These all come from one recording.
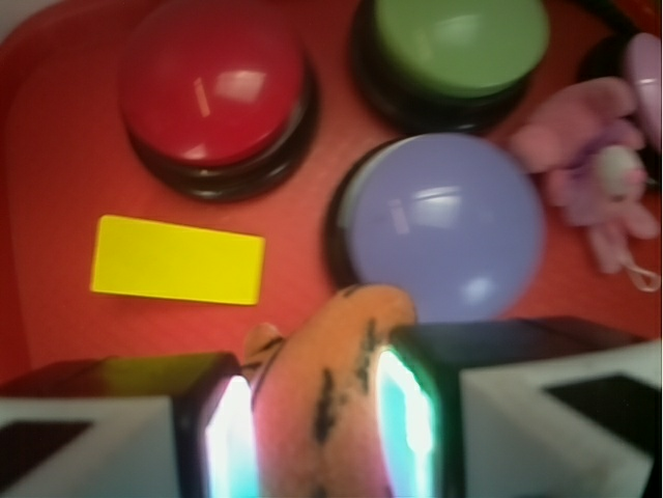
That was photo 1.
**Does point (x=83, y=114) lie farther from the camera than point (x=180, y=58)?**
yes

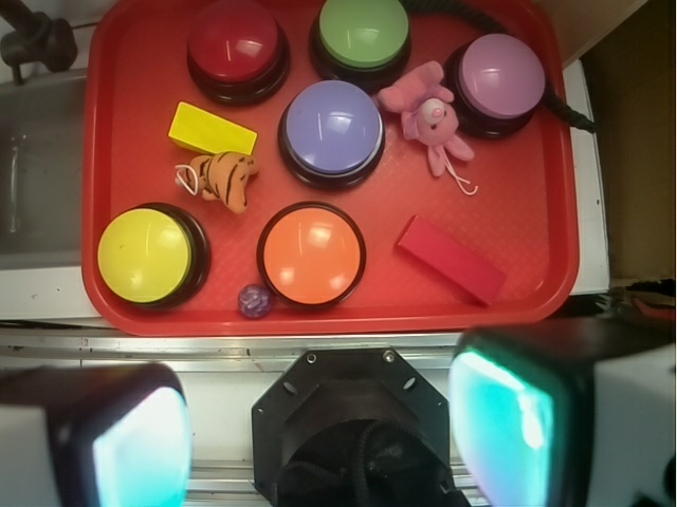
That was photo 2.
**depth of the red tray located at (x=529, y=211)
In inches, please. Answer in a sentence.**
The scene depth at the red tray located at (x=529, y=211) is 11.6 inches.

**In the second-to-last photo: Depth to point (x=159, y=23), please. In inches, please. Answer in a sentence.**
The camera sees point (x=159, y=23) at a depth of 5.0 inches.

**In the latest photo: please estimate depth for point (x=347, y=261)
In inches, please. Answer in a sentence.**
The image puts point (x=347, y=261) at a depth of 10.2 inches.

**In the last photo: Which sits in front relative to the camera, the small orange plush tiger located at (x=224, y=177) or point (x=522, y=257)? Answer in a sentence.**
Between the small orange plush tiger located at (x=224, y=177) and point (x=522, y=257), the one more in the foreground is the small orange plush tiger located at (x=224, y=177).

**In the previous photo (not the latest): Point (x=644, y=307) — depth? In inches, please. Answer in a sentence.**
From where the picture was taken, point (x=644, y=307) is about 6.2 inches away.

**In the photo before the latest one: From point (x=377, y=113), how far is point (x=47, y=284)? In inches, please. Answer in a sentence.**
Between point (x=377, y=113) and point (x=47, y=284), the distance is 6.8 inches.

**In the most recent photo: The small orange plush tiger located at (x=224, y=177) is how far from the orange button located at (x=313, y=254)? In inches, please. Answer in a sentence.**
Measured in 3D, the distance from the orange button located at (x=313, y=254) to the small orange plush tiger located at (x=224, y=177) is 3.3 inches.

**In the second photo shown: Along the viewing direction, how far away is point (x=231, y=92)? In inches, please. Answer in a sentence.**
By my estimate, point (x=231, y=92) is 11.1 inches from the camera.

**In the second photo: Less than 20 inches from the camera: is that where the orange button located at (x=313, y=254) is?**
yes

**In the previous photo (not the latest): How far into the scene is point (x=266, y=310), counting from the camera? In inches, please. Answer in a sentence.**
The image puts point (x=266, y=310) at a depth of 6.0 inches.

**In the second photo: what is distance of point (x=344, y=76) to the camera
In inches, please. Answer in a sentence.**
Point (x=344, y=76) lies at roughly 11.0 inches from the camera.

